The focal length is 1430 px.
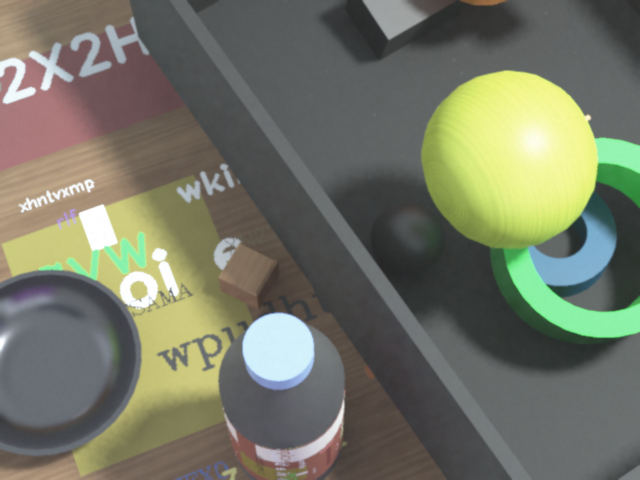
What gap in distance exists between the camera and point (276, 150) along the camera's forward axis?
680 millimetres

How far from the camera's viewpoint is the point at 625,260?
0.782 m

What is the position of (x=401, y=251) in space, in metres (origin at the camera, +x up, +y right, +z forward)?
(-0.006, 0.043, 0.749)

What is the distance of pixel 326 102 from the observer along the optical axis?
2.692 feet

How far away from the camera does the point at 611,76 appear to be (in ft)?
2.710

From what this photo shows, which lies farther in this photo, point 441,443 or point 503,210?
point 441,443

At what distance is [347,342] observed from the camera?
76.8 centimetres

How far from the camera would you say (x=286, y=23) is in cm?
84.1

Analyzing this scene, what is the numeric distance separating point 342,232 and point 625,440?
0.658 feet

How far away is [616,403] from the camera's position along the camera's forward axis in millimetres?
752

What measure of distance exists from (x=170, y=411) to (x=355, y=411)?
3.84 inches

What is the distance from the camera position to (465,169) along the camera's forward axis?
647 mm

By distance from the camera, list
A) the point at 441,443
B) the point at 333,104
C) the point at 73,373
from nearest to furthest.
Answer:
1. the point at 441,443
2. the point at 73,373
3. the point at 333,104

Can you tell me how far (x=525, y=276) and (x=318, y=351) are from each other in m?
0.134

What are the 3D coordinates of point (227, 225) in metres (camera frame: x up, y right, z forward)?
(0.008, -0.051, 0.795)

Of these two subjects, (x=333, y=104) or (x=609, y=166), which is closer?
(x=609, y=166)

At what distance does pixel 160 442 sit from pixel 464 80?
0.270 metres

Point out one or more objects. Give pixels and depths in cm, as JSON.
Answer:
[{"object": "cube", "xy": [249, 275], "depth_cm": 75.8}, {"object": "bottle", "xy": [283, 400], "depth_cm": 62.2}]
